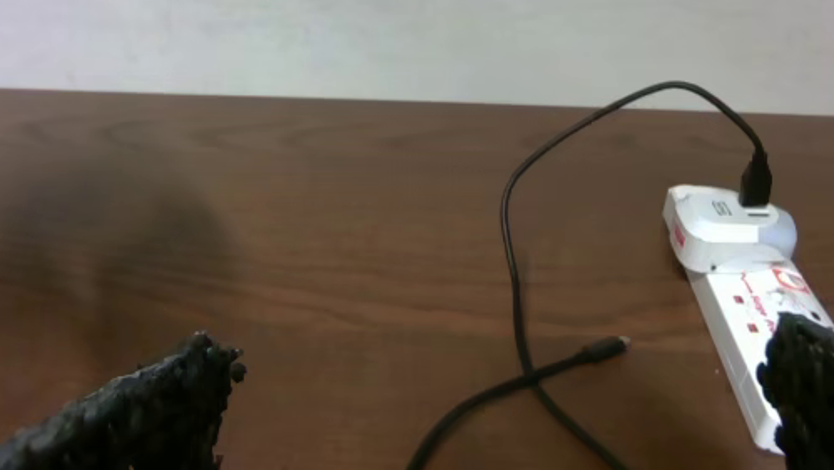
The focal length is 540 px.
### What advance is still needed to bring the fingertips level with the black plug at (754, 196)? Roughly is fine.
It's 23 centimeters.

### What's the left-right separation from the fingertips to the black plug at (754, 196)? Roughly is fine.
17 centimeters to the right, approximately.

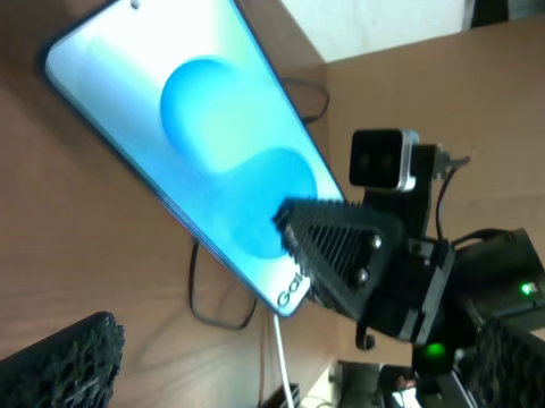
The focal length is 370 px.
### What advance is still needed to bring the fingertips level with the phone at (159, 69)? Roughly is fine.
It's 6 centimeters.

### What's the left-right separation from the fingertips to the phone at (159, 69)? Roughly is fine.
5 centimeters to the left, approximately.

